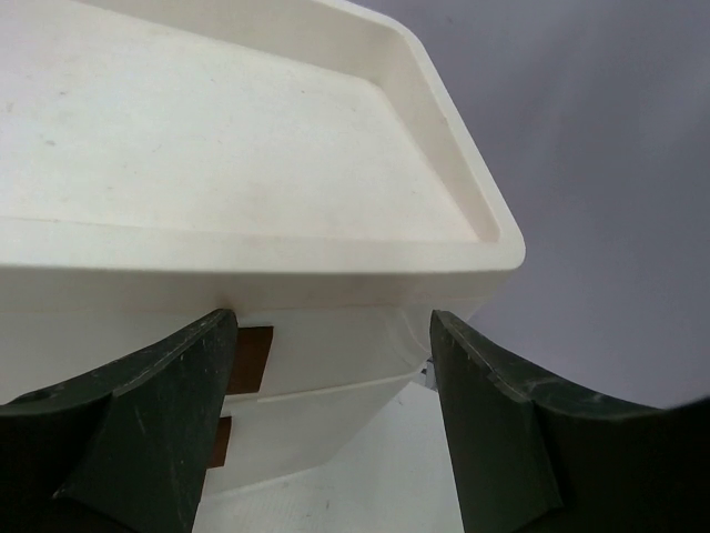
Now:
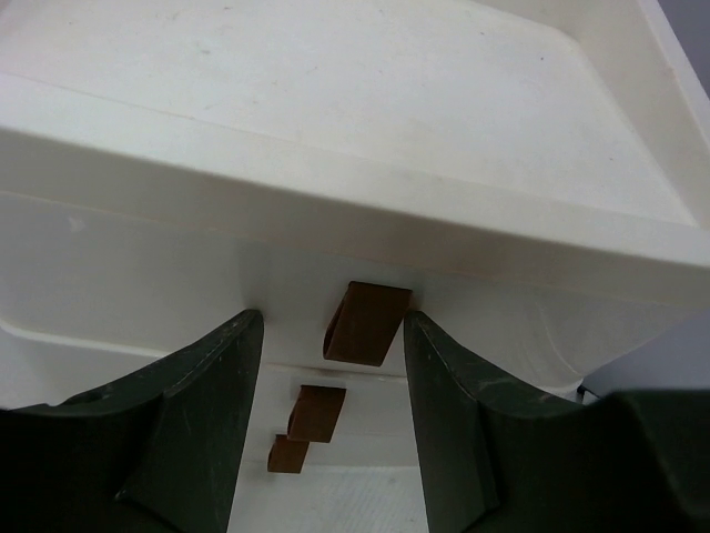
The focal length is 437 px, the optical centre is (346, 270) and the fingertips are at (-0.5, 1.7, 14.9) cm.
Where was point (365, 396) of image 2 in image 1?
[250, 419]
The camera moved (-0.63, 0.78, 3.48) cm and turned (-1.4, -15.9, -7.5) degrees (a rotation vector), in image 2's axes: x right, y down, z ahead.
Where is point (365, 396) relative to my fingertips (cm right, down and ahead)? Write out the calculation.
Match in image 1: (250, 419)
Lens distortion: small
Without the rotation = (250, 419) rotated by (1.4, 15.9, 7.5) degrees = (356, 398)
Parallax in x = 356 - 365 = -9 px, too small to triangulate
Depth by eye ≈ 20.5 cm
Right of the camera = (x - centre x) * depth / focal length = (365 - 346) * 20.5 / 437 = 0.9 cm
Down from the camera = (y - centre y) * depth / focal length = (396 - 270) * 20.5 / 437 = 5.9 cm
From the fingertips = (right, down, depth) - fingertips = (0.9, 5.9, 20.5) - (-0.5, 1.7, 14.9) = (1.4, 4.2, 5.6) cm
Is that point where the fingertips would close? no
